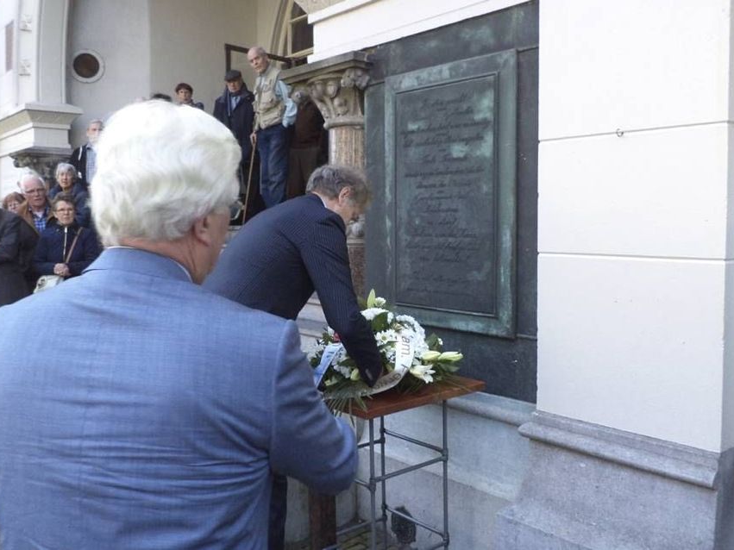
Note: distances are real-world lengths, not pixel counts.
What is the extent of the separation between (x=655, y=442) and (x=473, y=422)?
108 cm

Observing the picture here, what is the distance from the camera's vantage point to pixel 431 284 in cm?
407

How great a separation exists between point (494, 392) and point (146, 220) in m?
2.84

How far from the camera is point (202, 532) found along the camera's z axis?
1.21 metres

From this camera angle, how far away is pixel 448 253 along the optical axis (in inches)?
155

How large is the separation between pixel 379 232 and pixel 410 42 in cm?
110

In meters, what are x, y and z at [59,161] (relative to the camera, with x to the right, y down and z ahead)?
(-3.94, -1.45, 9.45)

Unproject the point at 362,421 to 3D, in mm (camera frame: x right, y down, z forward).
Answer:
(-27, 912, 4590)

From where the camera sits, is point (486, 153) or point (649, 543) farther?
point (486, 153)

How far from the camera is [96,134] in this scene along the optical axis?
7896 mm

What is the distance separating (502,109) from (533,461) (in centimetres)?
168

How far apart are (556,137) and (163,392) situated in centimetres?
251

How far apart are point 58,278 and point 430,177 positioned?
3473 mm

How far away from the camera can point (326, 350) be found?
317 cm

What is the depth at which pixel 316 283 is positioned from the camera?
2.86 meters

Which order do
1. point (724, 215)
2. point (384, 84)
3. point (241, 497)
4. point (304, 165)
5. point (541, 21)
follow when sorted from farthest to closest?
1. point (304, 165)
2. point (384, 84)
3. point (541, 21)
4. point (724, 215)
5. point (241, 497)

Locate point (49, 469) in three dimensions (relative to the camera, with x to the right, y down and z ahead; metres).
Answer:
(-0.52, 0.32, 1.20)

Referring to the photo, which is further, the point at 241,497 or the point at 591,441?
the point at 591,441

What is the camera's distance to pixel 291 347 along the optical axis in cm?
125

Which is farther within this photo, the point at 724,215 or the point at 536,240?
the point at 536,240

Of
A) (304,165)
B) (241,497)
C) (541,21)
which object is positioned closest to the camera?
(241,497)

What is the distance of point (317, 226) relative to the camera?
2874mm

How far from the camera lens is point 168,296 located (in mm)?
1248
